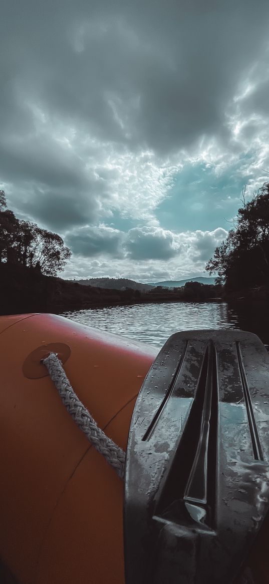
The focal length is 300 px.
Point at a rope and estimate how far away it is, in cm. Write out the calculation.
Location: (84, 416)
Opposite edges: (45, 357), (123, 475)
Span in the image = sqrt((123 - 45)^2 + (475 - 357)^2) = 141 px
Actual span: about 15.0 cm
Distance = focal length * actual span / span in the image = 300 * 15.0 / 141 = 31.9 cm
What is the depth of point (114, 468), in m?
0.29
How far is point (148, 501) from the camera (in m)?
0.27
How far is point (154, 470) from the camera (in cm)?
28.0
